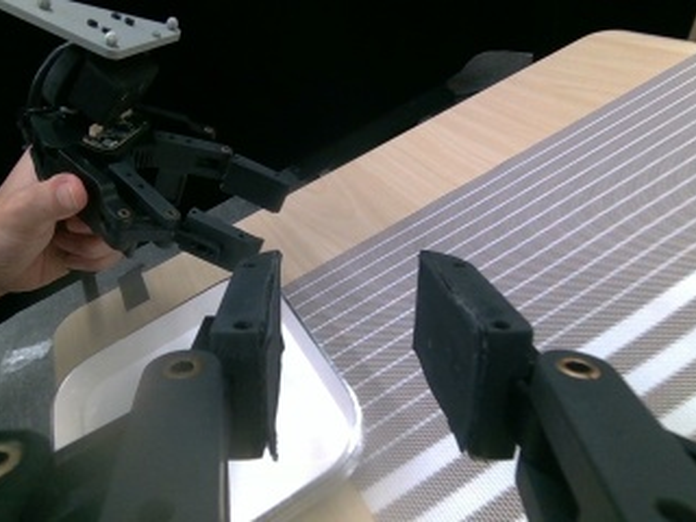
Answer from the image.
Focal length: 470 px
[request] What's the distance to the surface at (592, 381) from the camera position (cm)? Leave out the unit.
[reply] 6.8
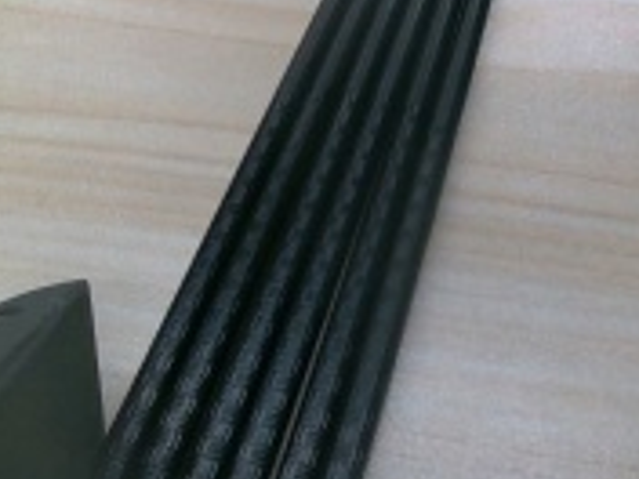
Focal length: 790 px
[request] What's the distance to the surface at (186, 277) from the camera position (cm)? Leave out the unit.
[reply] 11.2
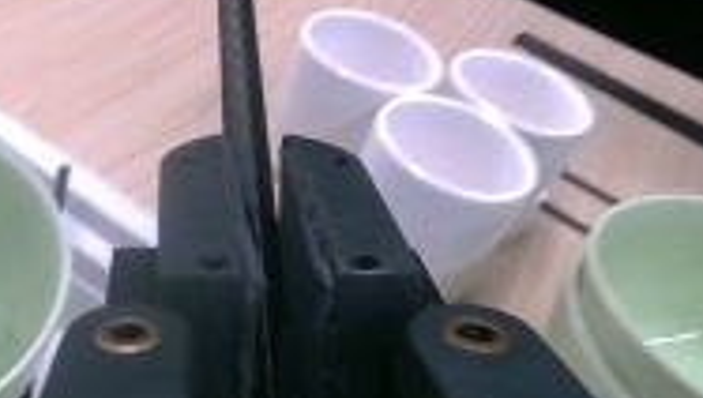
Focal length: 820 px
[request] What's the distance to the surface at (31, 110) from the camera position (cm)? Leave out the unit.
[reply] 35.5
